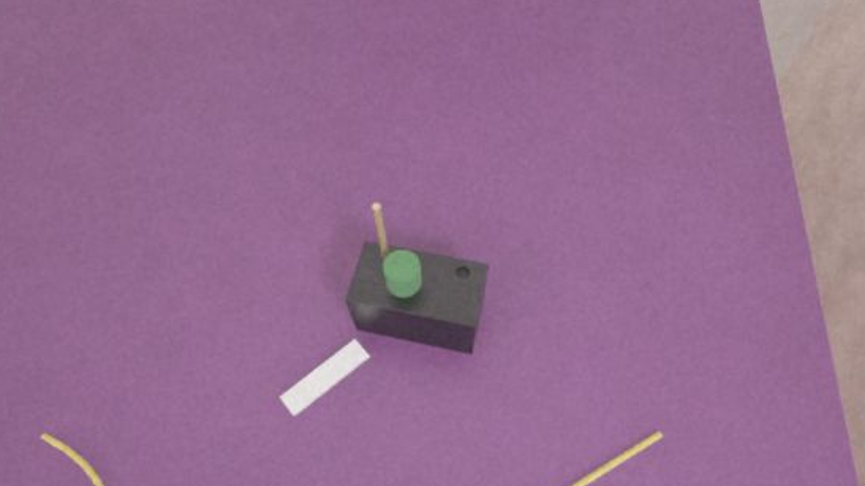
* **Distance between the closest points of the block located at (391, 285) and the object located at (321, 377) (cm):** 0.8
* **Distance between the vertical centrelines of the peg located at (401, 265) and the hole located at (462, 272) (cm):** 3.9
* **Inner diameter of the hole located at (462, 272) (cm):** 0.9
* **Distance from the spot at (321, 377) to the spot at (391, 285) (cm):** 8.9
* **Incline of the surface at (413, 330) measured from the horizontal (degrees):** 90
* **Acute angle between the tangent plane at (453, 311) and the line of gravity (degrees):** 90
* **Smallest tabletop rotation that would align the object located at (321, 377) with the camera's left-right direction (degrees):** 41
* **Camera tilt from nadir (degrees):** 31
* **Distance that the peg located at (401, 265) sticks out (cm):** 2.1
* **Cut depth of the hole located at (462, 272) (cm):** 0.5
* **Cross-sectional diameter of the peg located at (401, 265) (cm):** 2.3
